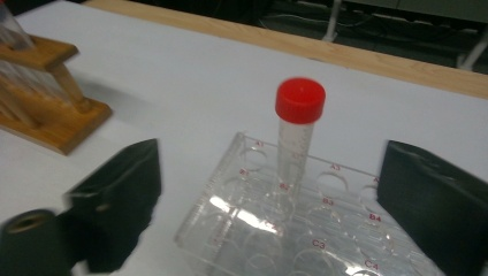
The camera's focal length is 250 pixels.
the red cap seen at <300, 94> grasp width - 0.019 m
